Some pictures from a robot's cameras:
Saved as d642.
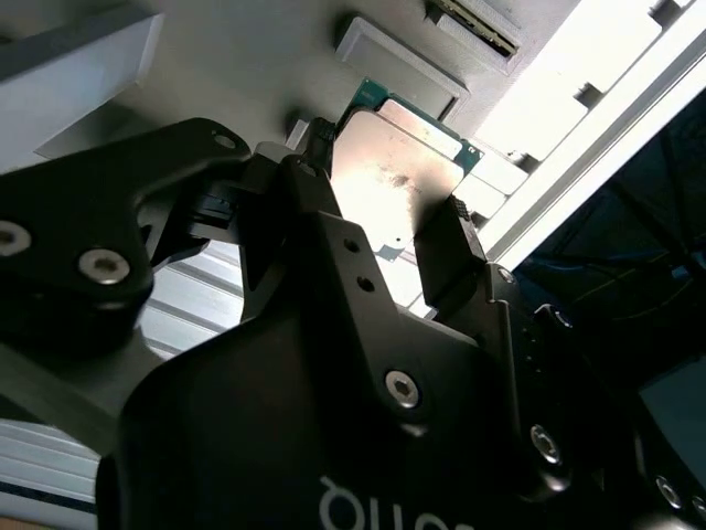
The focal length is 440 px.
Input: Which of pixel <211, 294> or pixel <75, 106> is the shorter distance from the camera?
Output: pixel <75, 106>
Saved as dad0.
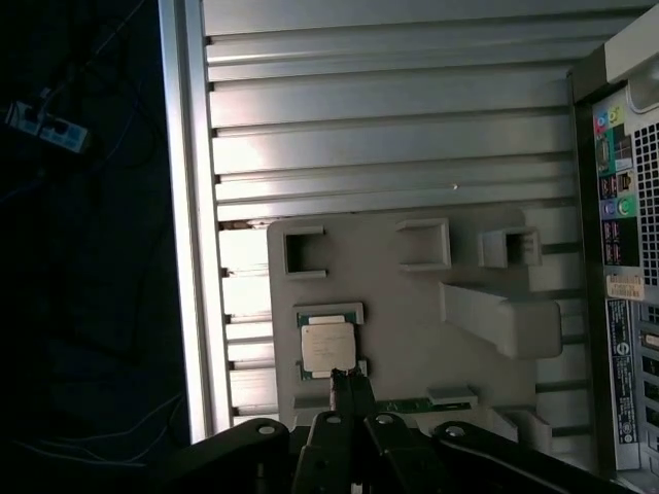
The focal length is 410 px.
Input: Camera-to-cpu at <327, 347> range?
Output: approximately 325 millimeters
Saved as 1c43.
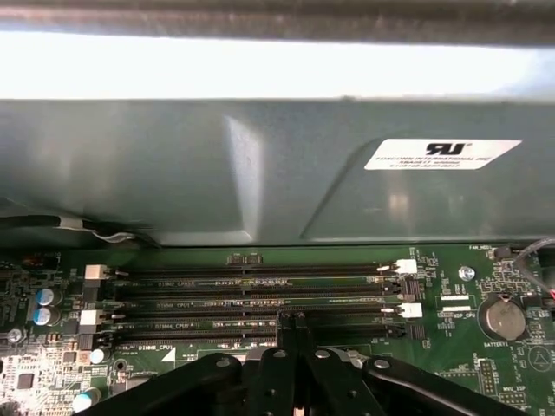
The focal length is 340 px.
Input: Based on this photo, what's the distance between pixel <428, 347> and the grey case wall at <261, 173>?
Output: approximately 143 millimeters
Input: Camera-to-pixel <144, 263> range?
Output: approximately 180 millimeters
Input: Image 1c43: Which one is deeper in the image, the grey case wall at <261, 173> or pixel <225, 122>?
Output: the grey case wall at <261, 173>
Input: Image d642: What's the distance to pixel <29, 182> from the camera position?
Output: approximately 70 millimeters
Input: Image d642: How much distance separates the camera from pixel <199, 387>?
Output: approximately 61 millimeters
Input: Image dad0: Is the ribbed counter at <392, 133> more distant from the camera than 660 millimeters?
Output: no
